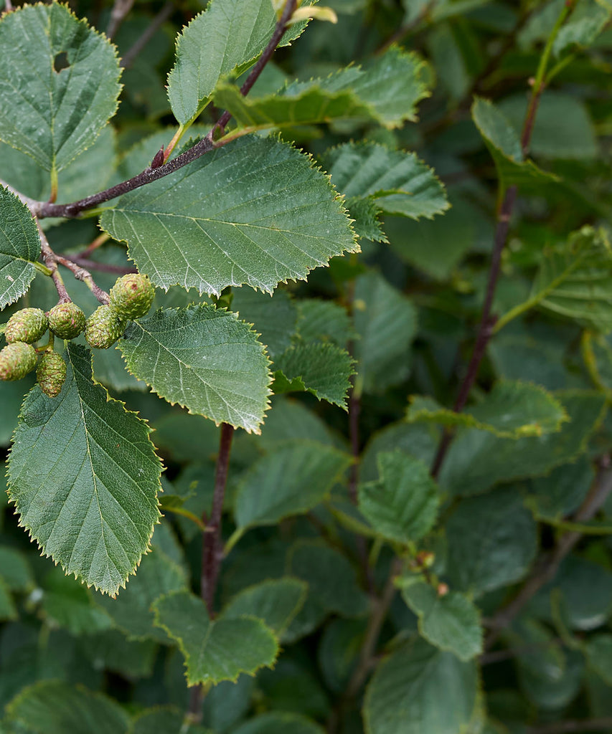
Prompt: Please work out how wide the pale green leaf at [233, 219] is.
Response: Approximately 3.7 cm.

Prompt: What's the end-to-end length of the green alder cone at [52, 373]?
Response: Approximately 1.2 cm.

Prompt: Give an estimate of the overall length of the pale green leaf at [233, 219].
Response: Approximately 6.3 cm.

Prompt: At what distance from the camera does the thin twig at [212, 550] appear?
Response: Approximately 32.0 cm.

